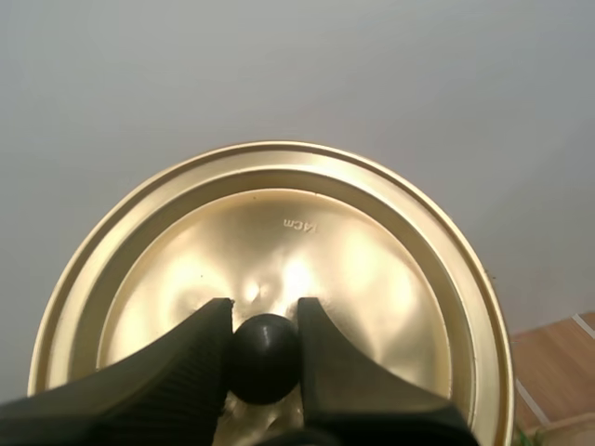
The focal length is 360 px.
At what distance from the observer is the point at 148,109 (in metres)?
0.307

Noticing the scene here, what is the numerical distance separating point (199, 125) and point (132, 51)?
0.076m

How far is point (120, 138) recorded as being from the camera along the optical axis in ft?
1.036

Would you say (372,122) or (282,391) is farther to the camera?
(372,122)

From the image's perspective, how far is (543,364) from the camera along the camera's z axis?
1.927 ft

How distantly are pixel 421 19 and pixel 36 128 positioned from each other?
0.340 metres

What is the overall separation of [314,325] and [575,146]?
1.555 feet

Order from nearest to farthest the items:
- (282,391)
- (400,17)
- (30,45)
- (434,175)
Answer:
(282,391) < (30,45) < (400,17) < (434,175)

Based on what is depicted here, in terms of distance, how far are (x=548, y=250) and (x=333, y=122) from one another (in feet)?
1.307

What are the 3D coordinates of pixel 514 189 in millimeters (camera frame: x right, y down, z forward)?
(262, -41, 447)

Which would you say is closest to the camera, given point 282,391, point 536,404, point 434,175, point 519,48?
point 282,391

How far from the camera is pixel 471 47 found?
337mm

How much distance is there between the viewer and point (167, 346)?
8.6cm

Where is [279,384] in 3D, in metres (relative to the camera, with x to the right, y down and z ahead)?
(-0.008, 0.051, 0.112)

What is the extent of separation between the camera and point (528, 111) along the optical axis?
38.9 centimetres

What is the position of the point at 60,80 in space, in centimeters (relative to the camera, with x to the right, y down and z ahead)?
(-19.1, -11.2, 28.1)

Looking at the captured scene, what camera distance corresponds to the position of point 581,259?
552 millimetres

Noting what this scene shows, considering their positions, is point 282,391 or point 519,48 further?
point 519,48

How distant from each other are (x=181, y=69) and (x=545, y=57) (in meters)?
0.349

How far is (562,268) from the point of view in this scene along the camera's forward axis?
555 mm

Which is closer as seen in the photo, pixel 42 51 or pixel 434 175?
pixel 42 51

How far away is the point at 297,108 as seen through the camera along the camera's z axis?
1.099 feet

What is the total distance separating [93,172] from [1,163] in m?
0.070
